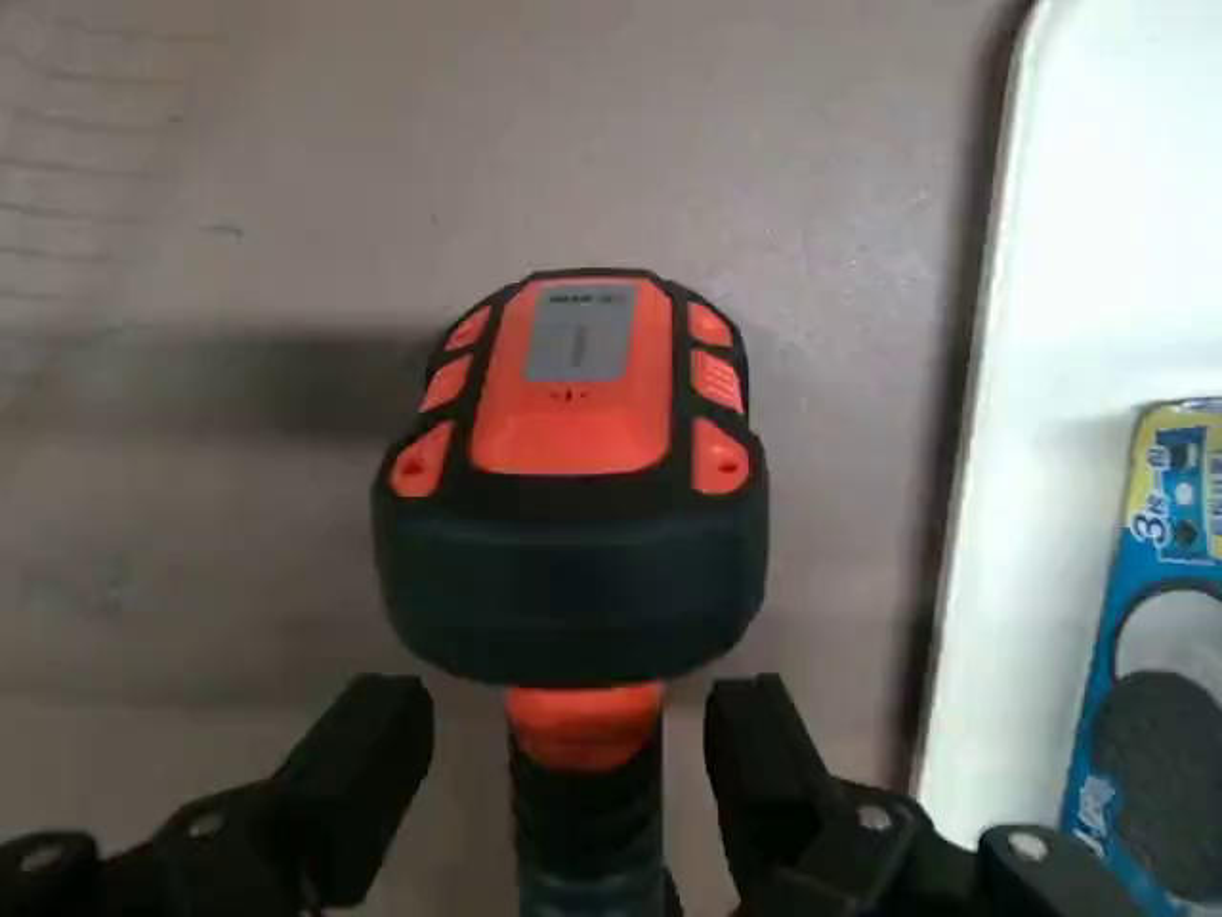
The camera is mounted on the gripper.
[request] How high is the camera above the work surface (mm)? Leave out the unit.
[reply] 197
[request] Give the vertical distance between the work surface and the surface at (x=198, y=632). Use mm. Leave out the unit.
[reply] 0
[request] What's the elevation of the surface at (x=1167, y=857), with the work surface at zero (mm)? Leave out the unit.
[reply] 36
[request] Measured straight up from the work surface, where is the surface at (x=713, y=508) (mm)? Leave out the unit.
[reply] 90
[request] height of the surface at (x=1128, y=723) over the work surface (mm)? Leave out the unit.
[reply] 17
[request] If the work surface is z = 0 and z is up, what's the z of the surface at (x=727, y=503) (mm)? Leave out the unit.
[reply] 89
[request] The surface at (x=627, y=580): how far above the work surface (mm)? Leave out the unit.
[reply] 95
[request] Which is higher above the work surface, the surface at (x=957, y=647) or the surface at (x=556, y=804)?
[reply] surface at (x=556, y=804)
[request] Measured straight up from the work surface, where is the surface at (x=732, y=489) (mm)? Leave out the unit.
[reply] 86
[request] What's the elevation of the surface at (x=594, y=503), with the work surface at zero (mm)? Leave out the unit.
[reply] 91
